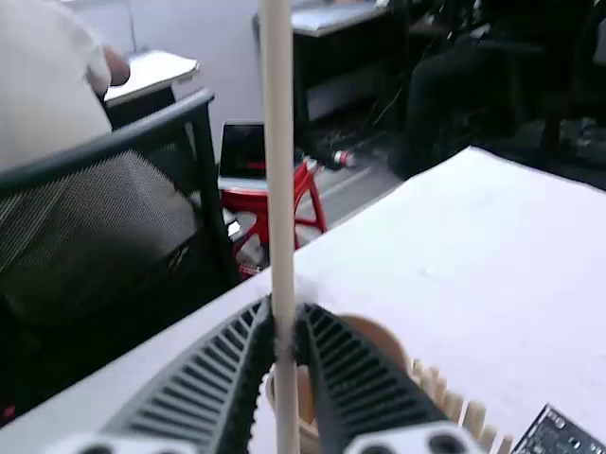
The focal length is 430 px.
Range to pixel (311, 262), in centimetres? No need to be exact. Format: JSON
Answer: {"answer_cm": 59}
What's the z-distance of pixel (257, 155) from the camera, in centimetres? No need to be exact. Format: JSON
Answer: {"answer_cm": 142}
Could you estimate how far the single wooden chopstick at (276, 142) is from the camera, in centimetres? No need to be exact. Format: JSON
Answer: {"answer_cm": 11}
